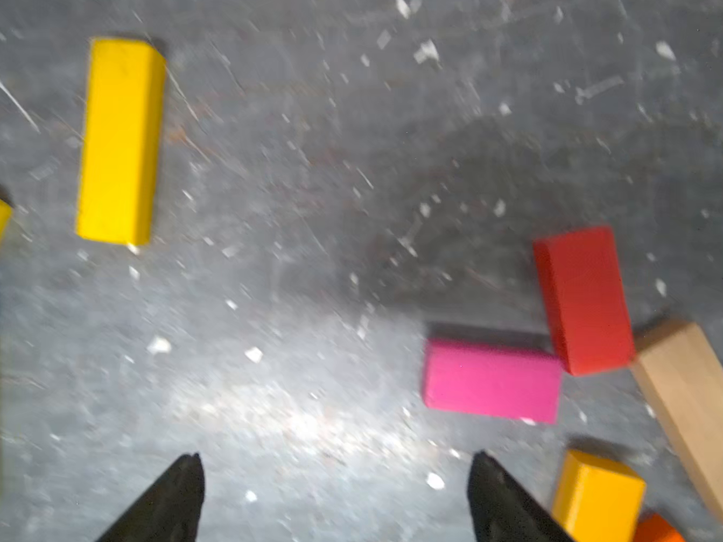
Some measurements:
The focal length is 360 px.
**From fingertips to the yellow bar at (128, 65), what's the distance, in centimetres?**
About 19.1 cm

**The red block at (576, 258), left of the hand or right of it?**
Right

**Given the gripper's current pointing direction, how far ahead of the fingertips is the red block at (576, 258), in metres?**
About 0.087 m

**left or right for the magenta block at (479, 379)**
Right

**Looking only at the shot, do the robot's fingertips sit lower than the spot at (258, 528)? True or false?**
False

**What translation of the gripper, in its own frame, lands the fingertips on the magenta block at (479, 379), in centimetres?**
Right 6.1 cm, then down 3.3 cm, then forward 6.7 cm

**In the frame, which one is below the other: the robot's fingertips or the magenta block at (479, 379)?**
The robot's fingertips

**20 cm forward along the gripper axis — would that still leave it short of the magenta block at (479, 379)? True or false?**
False

